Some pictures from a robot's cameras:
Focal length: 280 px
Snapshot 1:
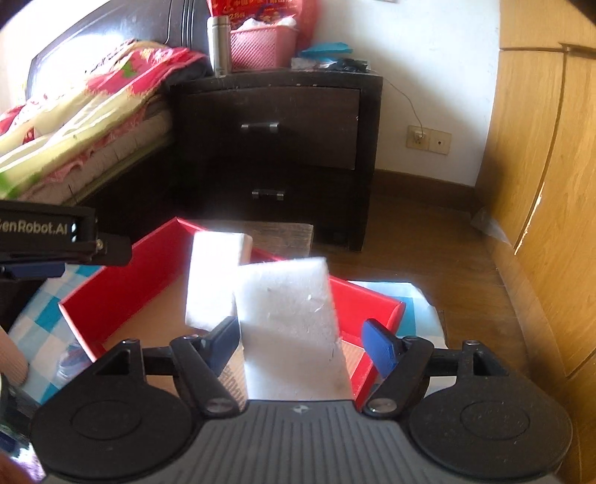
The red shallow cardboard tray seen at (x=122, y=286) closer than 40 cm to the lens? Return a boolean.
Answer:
true
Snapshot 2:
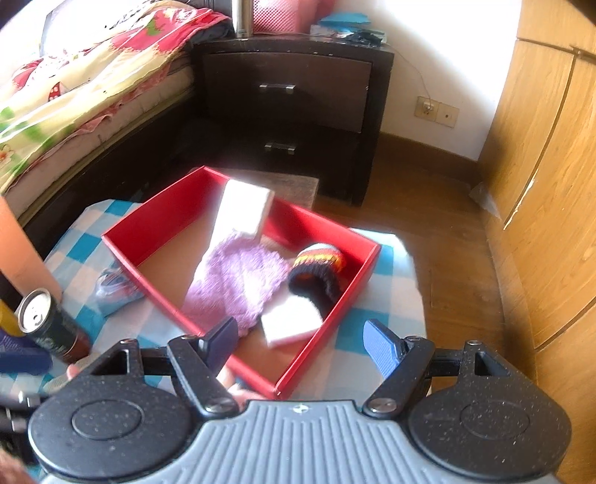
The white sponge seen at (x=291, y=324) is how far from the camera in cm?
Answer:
27.6 cm
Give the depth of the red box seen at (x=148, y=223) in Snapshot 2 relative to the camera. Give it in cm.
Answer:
33.6 cm
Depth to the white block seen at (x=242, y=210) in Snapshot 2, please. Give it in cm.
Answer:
32.5 cm
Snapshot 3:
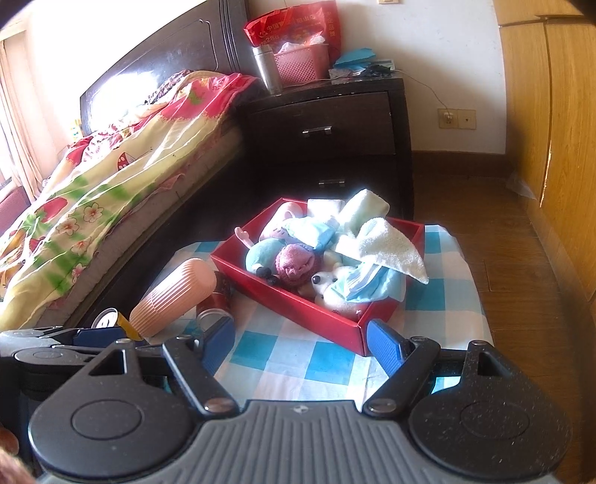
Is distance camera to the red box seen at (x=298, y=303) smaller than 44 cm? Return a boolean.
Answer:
true
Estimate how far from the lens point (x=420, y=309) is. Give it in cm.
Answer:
33.9 cm
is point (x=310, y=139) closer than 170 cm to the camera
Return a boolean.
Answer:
true
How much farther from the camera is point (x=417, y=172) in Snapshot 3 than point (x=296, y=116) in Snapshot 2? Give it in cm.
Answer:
45.5 cm
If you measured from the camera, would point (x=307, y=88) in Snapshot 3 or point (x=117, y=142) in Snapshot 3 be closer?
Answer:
point (x=307, y=88) in Snapshot 3
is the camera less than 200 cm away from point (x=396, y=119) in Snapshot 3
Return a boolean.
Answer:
true
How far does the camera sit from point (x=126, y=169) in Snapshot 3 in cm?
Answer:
59.9 cm
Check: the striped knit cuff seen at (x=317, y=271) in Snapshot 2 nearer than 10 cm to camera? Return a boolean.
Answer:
false
